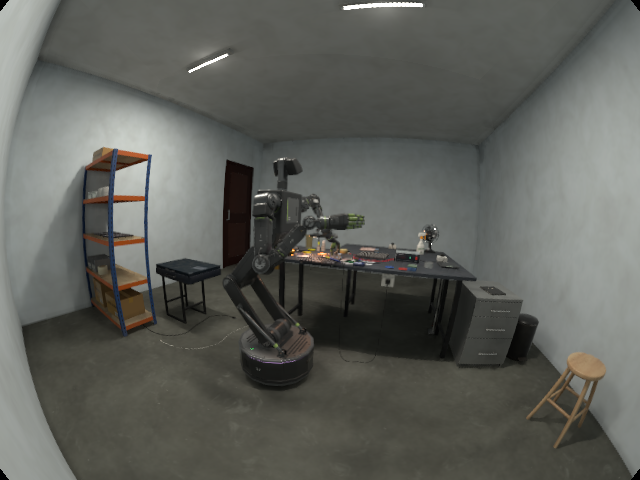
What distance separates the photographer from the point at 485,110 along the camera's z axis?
7.613ft

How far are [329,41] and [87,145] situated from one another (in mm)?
2769

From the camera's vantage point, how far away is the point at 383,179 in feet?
14.307

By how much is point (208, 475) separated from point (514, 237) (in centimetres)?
364.6

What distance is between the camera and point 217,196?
3928 mm

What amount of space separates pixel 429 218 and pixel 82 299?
5.493 meters

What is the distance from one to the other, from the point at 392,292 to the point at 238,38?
3.697 metres

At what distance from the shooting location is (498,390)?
3.548 feet

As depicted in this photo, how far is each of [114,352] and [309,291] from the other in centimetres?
256.8

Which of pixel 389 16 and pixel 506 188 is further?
pixel 506 188

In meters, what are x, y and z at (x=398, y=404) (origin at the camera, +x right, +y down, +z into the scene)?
(0.479, 1.005, 1.149)

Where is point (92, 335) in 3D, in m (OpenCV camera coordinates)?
(-2.045, 0.858, 1.298)

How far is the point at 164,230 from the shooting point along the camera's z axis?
113.91 inches

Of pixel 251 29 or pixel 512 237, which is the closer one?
pixel 251 29

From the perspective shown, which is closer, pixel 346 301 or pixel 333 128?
pixel 346 301

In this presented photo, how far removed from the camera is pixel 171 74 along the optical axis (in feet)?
6.165

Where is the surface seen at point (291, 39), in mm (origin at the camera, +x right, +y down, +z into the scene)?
(-256, -1801, 1583)

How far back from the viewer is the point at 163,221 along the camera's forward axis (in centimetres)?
286.2

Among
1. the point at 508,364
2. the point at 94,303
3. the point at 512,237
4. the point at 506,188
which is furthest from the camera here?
the point at 506,188

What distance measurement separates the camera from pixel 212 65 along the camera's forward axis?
1.883 m

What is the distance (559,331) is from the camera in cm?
117.8

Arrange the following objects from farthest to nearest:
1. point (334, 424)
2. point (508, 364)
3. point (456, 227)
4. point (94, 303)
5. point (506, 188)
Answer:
point (456, 227)
point (506, 188)
point (94, 303)
point (508, 364)
point (334, 424)

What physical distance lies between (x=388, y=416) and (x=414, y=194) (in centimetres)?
392.0
